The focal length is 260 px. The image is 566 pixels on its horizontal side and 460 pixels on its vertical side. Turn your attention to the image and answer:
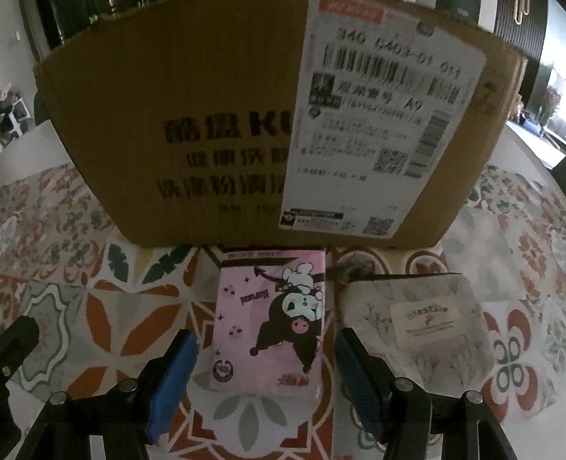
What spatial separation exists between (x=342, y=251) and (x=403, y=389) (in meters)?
0.116

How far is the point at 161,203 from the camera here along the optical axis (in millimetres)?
140

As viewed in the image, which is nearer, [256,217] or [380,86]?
[380,86]

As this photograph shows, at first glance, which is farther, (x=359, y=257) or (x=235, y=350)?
(x=359, y=257)

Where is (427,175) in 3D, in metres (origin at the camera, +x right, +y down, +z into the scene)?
(0.074, -0.030, 0.119)

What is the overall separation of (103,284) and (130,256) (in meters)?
0.031

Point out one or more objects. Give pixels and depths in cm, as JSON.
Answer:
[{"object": "pink cartoon-print tissue pack", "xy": [270, 323], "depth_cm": 10.6}, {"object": "pale floral pouch", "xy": [422, 323], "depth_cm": 12.6}, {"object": "cardboard box", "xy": [218, 120], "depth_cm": 10.1}]

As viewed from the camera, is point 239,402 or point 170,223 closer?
point 239,402

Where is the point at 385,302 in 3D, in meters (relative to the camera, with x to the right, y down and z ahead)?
(0.060, 0.040, 0.139)

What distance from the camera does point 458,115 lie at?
89 mm

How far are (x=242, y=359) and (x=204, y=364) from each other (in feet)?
0.139

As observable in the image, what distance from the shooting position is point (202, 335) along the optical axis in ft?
0.454

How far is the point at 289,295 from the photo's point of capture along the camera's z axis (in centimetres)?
10.9

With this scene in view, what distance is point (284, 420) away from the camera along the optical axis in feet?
0.357

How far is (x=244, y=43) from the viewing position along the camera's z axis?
0.245ft

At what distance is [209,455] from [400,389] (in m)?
0.106

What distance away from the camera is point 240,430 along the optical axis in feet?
0.343

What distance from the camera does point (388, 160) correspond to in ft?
0.375
